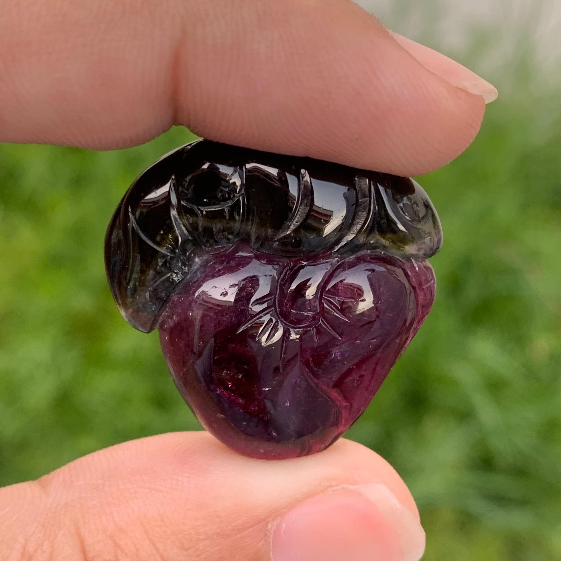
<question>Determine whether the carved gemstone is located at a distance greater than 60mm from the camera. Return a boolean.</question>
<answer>true</answer>
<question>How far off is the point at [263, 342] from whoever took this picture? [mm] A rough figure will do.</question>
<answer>82mm</answer>
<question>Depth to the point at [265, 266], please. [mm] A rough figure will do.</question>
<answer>83mm</answer>
